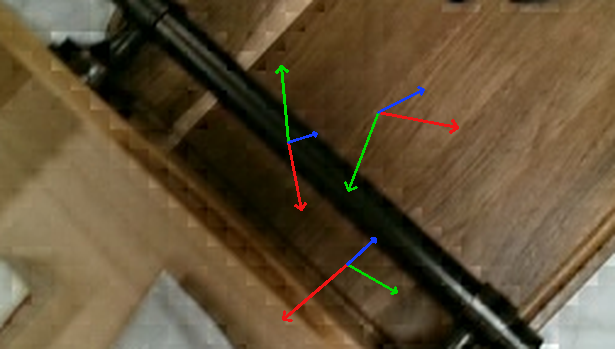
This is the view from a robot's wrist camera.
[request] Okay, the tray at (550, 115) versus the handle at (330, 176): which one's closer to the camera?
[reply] The handle.
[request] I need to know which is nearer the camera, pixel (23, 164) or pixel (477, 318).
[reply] Pixel (477, 318).
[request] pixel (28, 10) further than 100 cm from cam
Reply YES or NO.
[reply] NO.
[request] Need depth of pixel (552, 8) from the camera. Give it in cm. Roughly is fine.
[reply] 43 cm.
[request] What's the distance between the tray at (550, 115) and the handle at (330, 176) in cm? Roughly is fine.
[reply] 14 cm.
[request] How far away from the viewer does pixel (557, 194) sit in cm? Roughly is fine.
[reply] 41 cm.
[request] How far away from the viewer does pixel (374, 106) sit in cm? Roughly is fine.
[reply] 43 cm.
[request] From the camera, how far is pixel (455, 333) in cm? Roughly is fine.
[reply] 34 cm.
